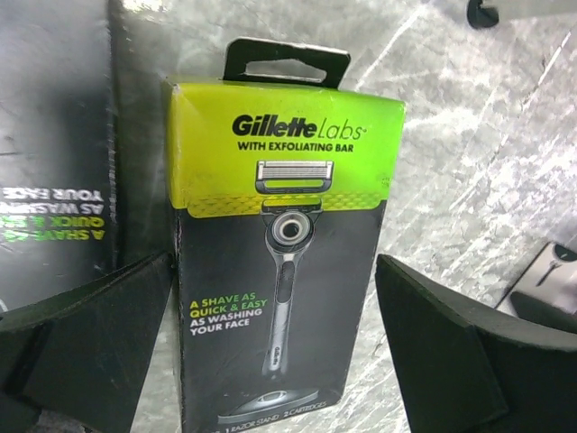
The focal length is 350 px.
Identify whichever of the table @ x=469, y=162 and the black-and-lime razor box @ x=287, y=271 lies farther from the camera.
It's the table.
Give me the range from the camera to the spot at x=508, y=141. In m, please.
Maybe 0.260 m.
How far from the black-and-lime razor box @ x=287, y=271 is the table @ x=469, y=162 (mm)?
~182 mm
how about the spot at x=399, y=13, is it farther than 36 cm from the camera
no
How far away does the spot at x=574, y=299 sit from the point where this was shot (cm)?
The depth is 34.8 cm.
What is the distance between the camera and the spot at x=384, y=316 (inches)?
Looks like 5.3 in.
